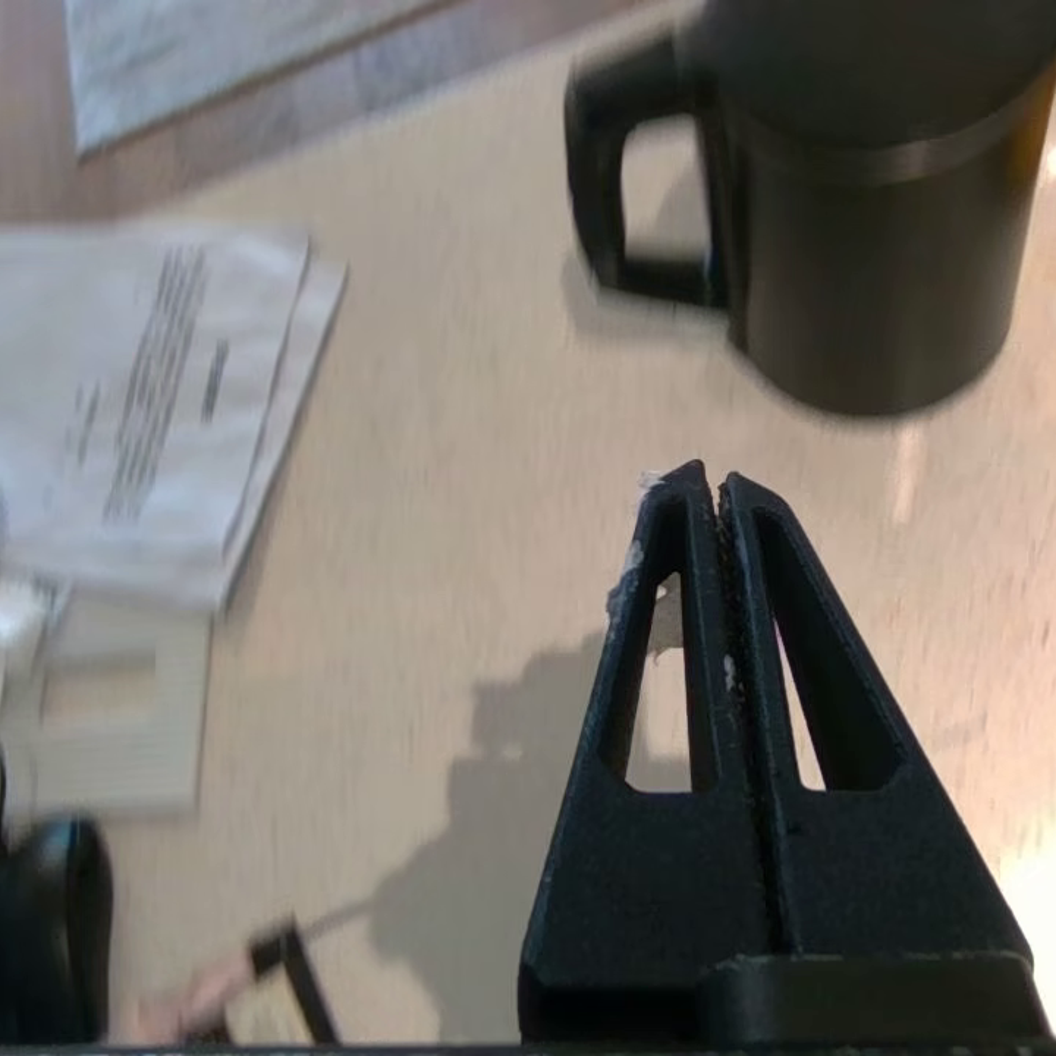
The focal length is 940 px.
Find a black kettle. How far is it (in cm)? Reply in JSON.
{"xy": [858, 192], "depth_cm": 30.8}
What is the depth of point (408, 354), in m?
0.53
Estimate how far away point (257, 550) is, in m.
0.51
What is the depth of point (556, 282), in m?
0.52
